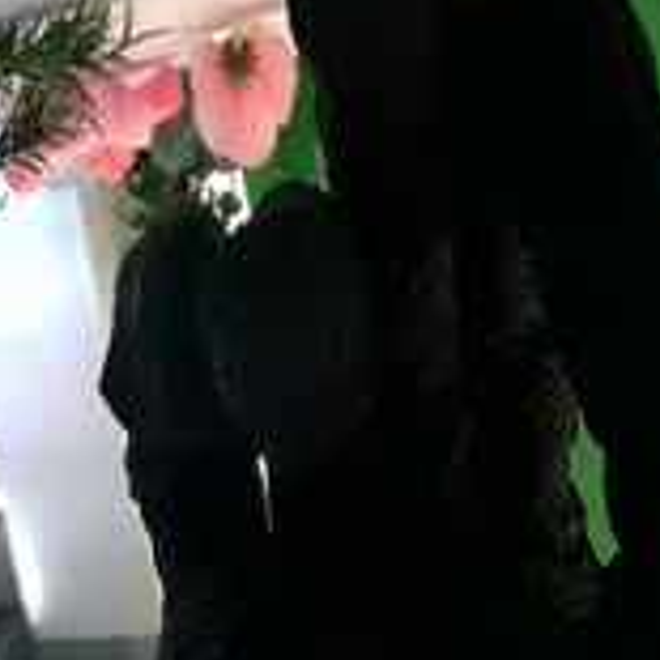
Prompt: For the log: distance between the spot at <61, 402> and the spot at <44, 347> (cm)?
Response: ~20.0 cm

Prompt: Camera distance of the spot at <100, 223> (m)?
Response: Maybe 2.871 m.

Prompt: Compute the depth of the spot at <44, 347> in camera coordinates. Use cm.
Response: It's 293.6 cm away.

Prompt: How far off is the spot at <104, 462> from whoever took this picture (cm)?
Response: 299.3 cm from the camera.

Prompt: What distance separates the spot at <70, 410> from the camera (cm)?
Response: 297.6 cm, roughly.

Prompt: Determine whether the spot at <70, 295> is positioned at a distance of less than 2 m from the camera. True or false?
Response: False

